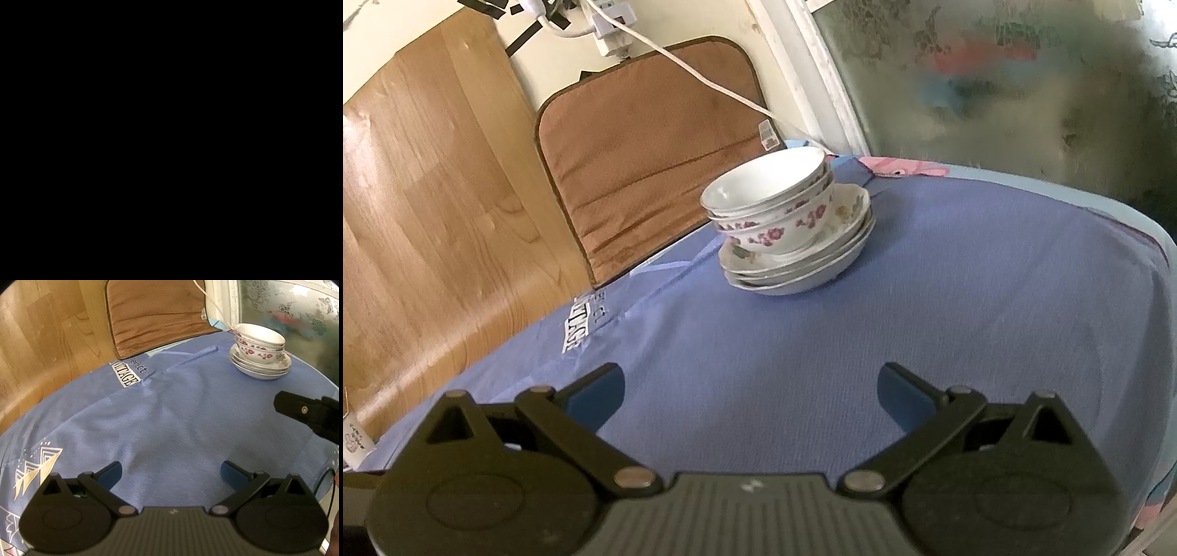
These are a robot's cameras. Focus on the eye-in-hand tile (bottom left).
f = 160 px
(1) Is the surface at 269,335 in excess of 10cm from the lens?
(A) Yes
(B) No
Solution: (A) Yes
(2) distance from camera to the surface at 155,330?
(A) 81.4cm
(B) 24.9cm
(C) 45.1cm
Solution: (C) 45.1cm
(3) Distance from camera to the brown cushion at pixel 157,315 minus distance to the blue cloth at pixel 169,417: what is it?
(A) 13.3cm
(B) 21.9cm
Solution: (B) 21.9cm
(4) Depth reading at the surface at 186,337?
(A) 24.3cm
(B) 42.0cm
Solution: (B) 42.0cm
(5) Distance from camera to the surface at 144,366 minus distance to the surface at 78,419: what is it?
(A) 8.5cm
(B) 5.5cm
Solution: (A) 8.5cm
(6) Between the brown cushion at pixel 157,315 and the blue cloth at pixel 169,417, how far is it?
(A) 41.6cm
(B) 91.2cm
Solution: (A) 41.6cm
